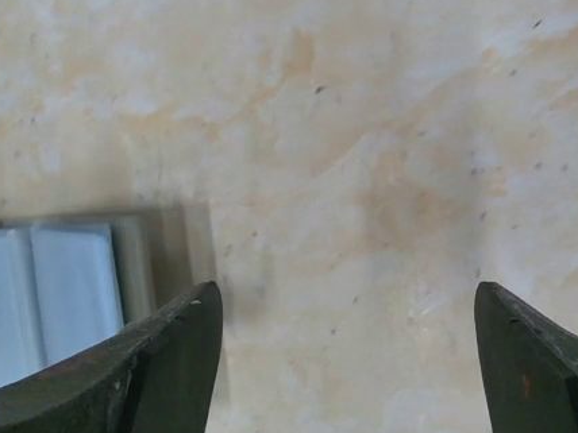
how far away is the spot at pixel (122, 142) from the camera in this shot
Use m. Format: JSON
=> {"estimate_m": 0.282}
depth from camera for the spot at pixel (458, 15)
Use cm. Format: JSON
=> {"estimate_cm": 22.2}
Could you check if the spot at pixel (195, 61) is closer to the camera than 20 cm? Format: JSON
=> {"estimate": false}
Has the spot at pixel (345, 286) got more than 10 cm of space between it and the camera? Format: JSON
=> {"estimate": true}
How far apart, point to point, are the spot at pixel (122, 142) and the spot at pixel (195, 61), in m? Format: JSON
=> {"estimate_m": 0.053}
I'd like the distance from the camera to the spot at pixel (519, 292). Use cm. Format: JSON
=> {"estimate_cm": 22.8}
